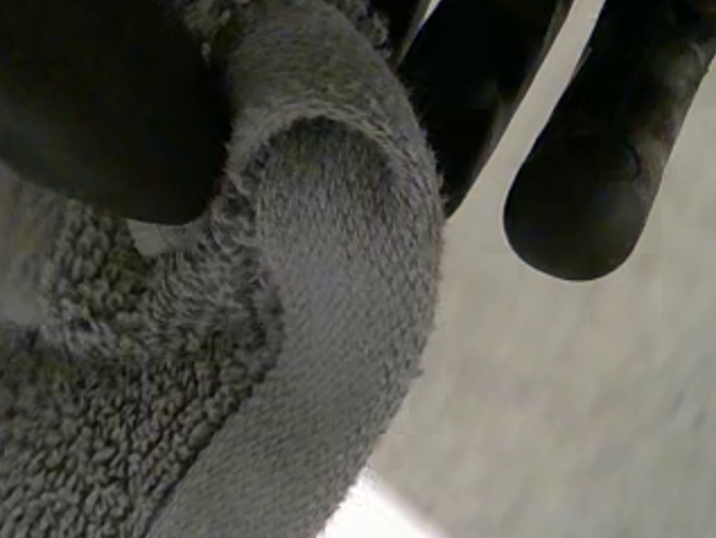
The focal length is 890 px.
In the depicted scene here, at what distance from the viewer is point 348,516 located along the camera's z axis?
64.7 cm

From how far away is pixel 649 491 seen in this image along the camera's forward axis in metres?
0.71

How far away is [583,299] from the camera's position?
27.27 inches

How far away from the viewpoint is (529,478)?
2.376 feet

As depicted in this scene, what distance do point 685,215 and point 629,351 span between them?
4.32 inches

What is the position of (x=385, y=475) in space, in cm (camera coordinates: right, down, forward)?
(2.2, 17.1, 73.7)

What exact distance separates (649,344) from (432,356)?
0.537 ft

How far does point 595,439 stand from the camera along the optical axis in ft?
2.34

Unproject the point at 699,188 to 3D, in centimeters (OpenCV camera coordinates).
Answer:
(24.6, -5.8, 66.5)

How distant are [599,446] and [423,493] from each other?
14.5 centimetres

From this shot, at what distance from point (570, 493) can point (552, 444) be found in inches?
1.75

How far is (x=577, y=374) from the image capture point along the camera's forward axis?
70.4cm

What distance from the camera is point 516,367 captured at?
707 millimetres

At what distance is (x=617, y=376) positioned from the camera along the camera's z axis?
700mm

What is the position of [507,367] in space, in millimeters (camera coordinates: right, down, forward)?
(116, 77, 708)

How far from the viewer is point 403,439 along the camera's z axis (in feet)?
2.39
